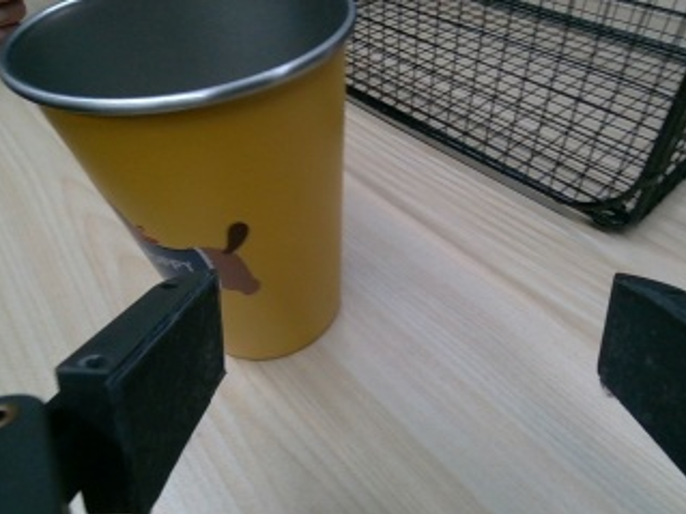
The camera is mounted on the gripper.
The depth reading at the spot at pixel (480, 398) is 162 millimeters.
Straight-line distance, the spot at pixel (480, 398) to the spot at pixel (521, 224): 94 millimeters.
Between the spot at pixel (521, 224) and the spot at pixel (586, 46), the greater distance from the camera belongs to the spot at pixel (586, 46).
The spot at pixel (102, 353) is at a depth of 64 millimeters.
